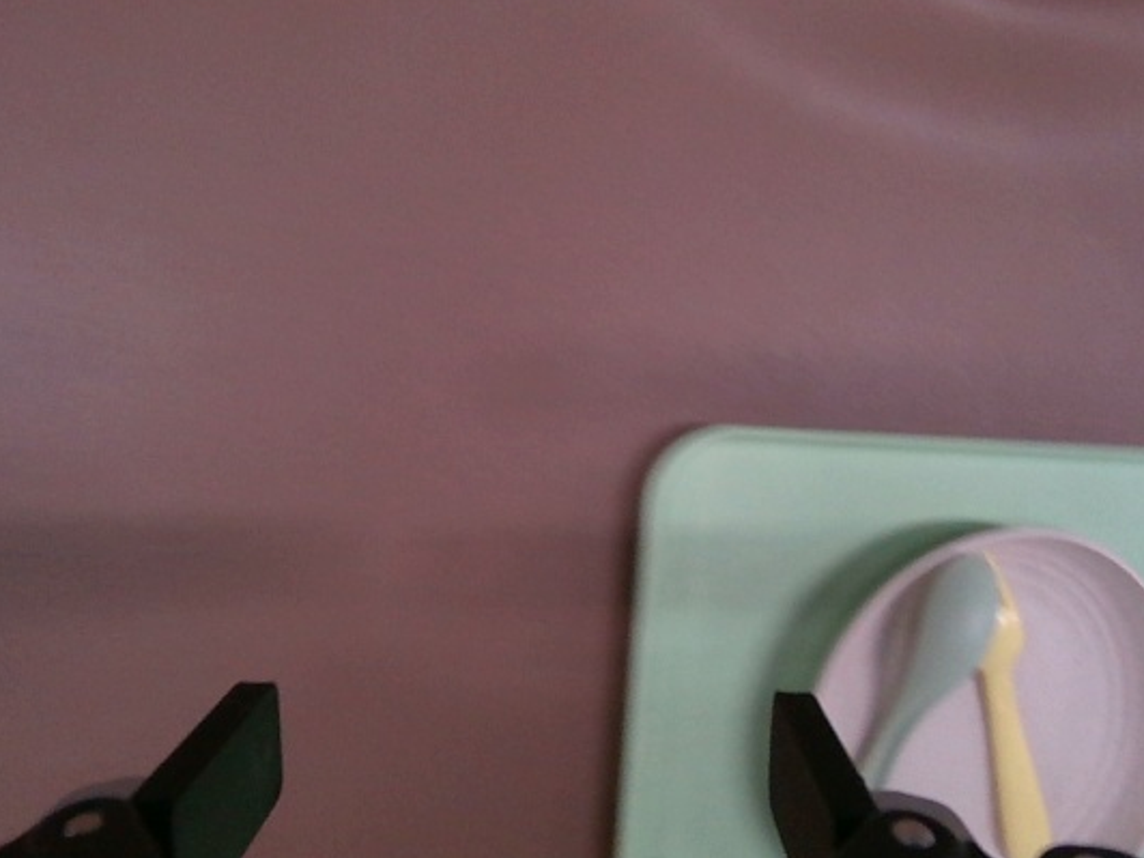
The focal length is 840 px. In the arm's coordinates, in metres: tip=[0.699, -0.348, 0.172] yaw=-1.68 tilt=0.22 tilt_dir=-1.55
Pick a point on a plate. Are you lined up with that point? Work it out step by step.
Plate: at (1099, 669)
Where the gripper would land: (458, 553)
Gap right in the image ≈ 0.305 m
Gap up in the image ≈ -0.077 m
Image right, in the arm's axes = (cos(yaw), sin(yaw)) = (cos(-1.68), sin(-1.68)) = (-0.109, -0.994)
Image up, in the arm's axes = (-sin(yaw), cos(yaw)) = (0.994, -0.109)
Move = gap right · image right + gap up · image up = 0.305 · (-0.109, -0.994) + (-0.077) · (0.994, -0.109) = (-0.110, -0.295) m
Goal = tip + move = (0.699, -0.348) + (-0.110, -0.295) = (0.589, -0.643) m
Distance to move = √((-0.110)² + (-0.295)²) = 0.315 m
Lined up (within 0.02 m)? 0.315 ≥ 0.02, so no
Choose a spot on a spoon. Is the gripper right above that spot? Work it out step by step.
Spoon: at (962, 605)
Where the gripper would land: (458, 553)
Gap right in the image ≈ 0.219 m
Gap up in the image ≈ -0.034 m
Image right, in the arm's axes = (cos(yaw), sin(yaw)) = (cos(-1.68), sin(-1.68)) = (-0.109, -0.994)
Image up, in the arm's axes = (-sin(yaw), cos(yaw)) = (0.994, -0.109)
Move = gap right · image right + gap up · image up = 0.219 · (-0.109, -0.994) + (-0.034) · (0.994, -0.109) = (-0.058, -0.214) m
Goal = tip + move = (0.699, -0.348) + (-0.058, -0.214) = (0.641, -0.562) m
Distance to move = √((-0.058)² + (-0.214)²) = 0.222 m
Lined up (within 0.02 m)? 0.222 ≥ 0.02, so no
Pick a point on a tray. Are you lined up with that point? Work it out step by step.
Tray: at (775, 530)
Where the gripper would land: (458, 553)
Gap right in the image ≈ 0.137 m
Gap up in the image ≈ 0.002 m
Image right, in the arm's axes = (cos(yaw), sin(yaw)) = (cos(-1.68), sin(-1.68)) = (-0.109, -0.994)
Image up, in the arm's axes = (-sin(yaw), cos(yaw)) = (0.994, -0.109)
Move = gap right · image right + gap up · image up = 0.137 · (-0.109, -0.994) + 0.002 · (0.994, -0.109) = (-0.013, -0.136) m
Goal = tip + move = (0.699, -0.348) + (-0.013, -0.136) = (0.686, -0.484) m
Distance to move = √((-0.013)² + (-0.136)²) = 0.137 m
Lined up (within 0.02 m)? 0.137 ≥ 0.02, so no
